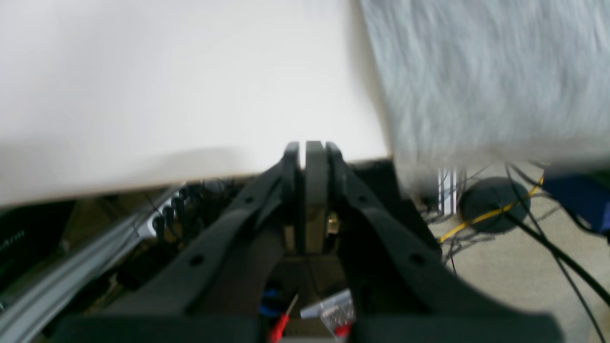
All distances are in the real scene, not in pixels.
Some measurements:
[request] How far is point (86, 147) away from point (138, 74)?
[reply] 3.1 in
[request] What's the distance between point (606, 56) and point (577, 123)?
[reply] 1.3 in
[request] Distance between point (193, 112) and point (467, 84) please
[reply] 6.5 in
[request] Is point (467, 84) further away from the camera than point (193, 112)?
[reply] nope
